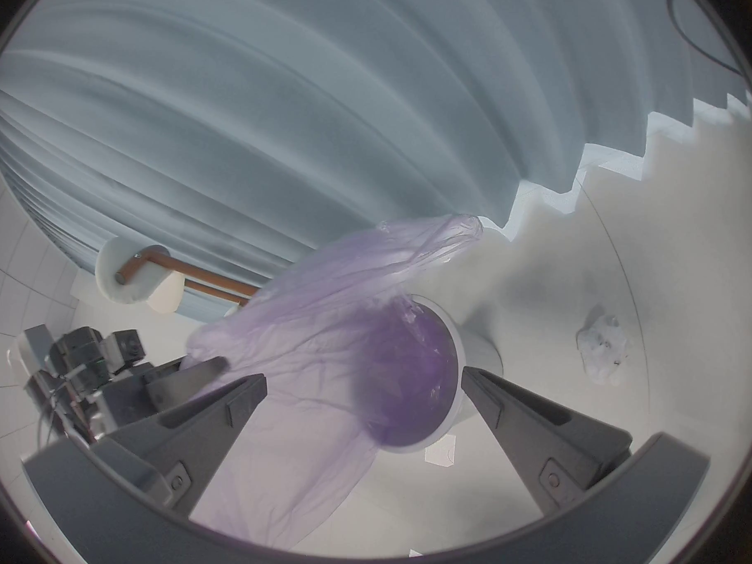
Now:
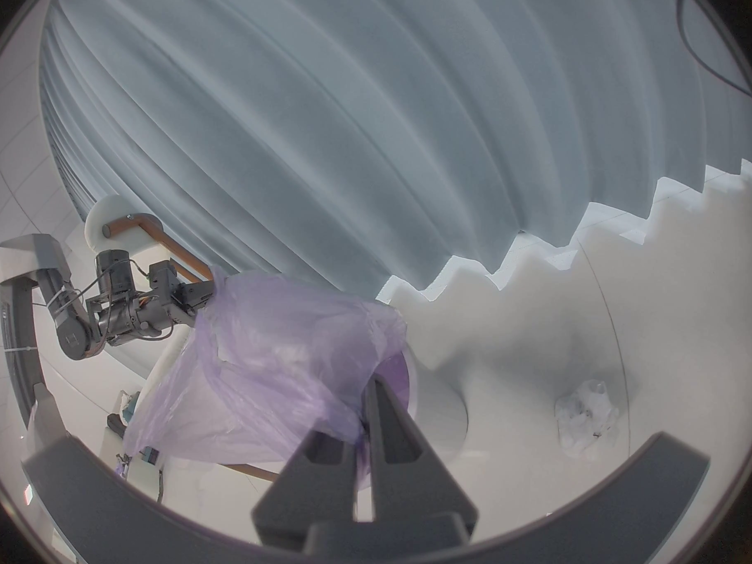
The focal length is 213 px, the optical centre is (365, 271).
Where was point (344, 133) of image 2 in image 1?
[331, 115]
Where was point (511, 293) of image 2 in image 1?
[521, 241]
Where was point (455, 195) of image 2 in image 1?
[458, 160]
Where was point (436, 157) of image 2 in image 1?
[434, 127]
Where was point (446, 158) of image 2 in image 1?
[444, 126]
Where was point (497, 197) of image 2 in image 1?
[496, 152]
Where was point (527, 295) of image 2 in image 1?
[537, 242]
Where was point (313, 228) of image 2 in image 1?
[318, 214]
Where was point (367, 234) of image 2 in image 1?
[375, 210]
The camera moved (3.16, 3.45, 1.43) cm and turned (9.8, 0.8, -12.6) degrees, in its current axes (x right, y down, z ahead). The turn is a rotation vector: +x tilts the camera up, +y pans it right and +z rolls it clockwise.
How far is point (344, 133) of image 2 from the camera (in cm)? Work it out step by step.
In image 1: (331, 115)
Lens distortion: too large to triangulate
Estimated depth ≈ 36.9 cm
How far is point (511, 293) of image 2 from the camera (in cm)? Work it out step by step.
In image 1: (521, 241)
Lens distortion: too large to triangulate
Estimated depth ≈ 39.6 cm
